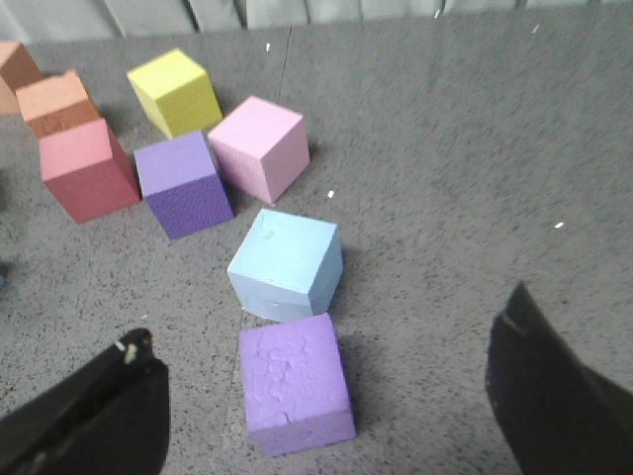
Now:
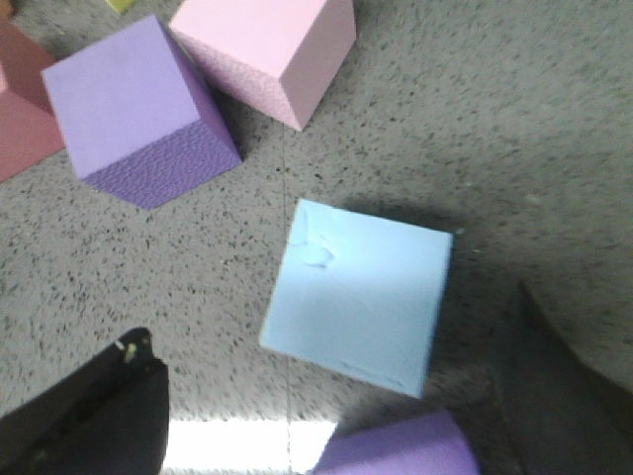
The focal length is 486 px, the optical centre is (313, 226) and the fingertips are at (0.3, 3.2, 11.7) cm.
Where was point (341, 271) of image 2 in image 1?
[277, 240]
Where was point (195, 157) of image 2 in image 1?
[207, 202]
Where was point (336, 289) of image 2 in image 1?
[273, 247]
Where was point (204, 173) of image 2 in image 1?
[210, 217]
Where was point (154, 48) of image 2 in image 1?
[198, 144]
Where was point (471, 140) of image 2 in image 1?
[368, 212]
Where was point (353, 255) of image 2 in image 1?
[285, 233]
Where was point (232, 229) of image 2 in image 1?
[221, 251]
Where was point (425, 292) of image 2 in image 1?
[320, 248]
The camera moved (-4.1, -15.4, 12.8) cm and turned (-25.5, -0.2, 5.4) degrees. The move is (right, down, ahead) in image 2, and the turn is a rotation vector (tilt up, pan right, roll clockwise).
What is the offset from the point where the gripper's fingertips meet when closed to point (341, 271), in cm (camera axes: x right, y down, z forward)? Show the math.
Same point in image 1: (277, 240)
Lens distortion: small
Corrected for the turn = (277, 240) rotated by (25.5, 0.2, -5.4) degrees = (266, 15)
Disparity in y = 15 - 271 = -256 px
Pixels from centre = 15 - 226 = -211 px
Depth = (focal length * move down - pixels from centre * move ahead) / disparity = (486 * (-15.4) - (-211) * 12.8) / (-256) = (-7484.4 - (-2700.8)) / (-256) = -4783.6 / (-256) = 18.7 cm
Right of the camera = (x - centre x) * depth / focal length = (341 - 313) * 18.7 / 486 = 1.1 cm
Down from the camera = (y - centre y) * depth / focal length = (271 - 226) * 18.7 / 486 = 1.7 cm
Offset = (right, down, depth) - fingertips = (1.1, 1.7, 18.7) - (0.3, 3.2, 11.7) = (0.8, -1.5, 7.0) cm
Would closing now pinch that exact spot? no
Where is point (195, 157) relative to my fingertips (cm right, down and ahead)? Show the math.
Same point in image 1: (207, 202)
Lens distortion: small
Corrected for the turn = (207, 202) rotated by (25.5, 0.2, -5.4) degrees = (182, -23)
Disparity in y = -23 - 157 = -180 px
Pixels from centre = -23 - 226 = -249 px
Depth = (focal length * move down - pixels from centre * move ahead) / disparity = (486 * (-15.4) - (-249) * 12.8) / (-180) = (-7484.4 - (-3187.2)) / (-180) = -4297.2 / (-180) = 23.9 cm
Right of the camera = (x - centre x) * depth / focal length = (195 - 313) * 23.9 / 486 = -5.8 cm
Down from the camera = (y - centre y) * depth / focal length = (157 - 226) * 23.9 / 486 = -3.4 cm
Offset = (right, down, depth) - fingertips = (-5.8, -3.4, 23.9) - (0.3, 3.2, 11.7) = (-6.1, -6.6, 12.2) cm
Would closing now pinch that exact spot? no
